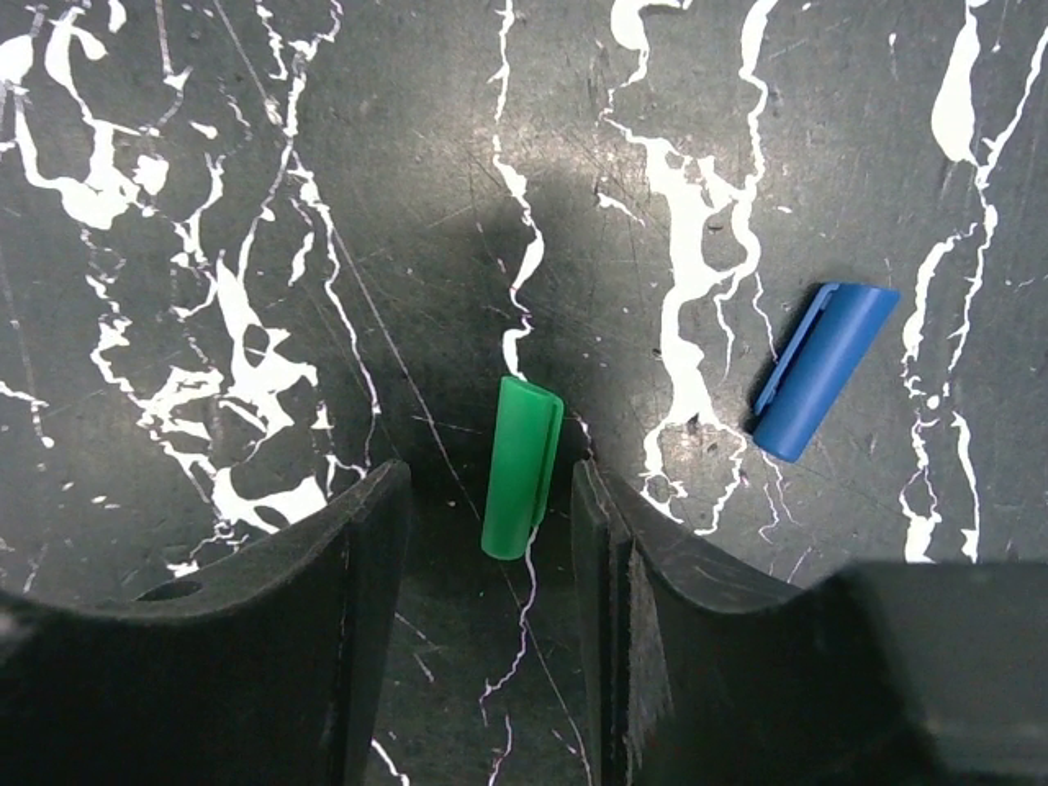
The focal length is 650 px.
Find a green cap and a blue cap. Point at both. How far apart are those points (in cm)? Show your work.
Green cap: at (521, 467), depth ~ 14.3 cm
Blue cap: at (827, 370), depth ~ 13.5 cm
Gap across the image ~ 6.8 cm
Depth gap = 14.3 - 13.5 = 0.8 cm
Distance = sqrt(gap across the image**2 + depth gap**2) = sqrt(6.8**2 + 0.8**2) = 6.8 cm
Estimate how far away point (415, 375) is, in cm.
14.7
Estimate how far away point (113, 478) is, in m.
0.155
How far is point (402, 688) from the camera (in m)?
0.170
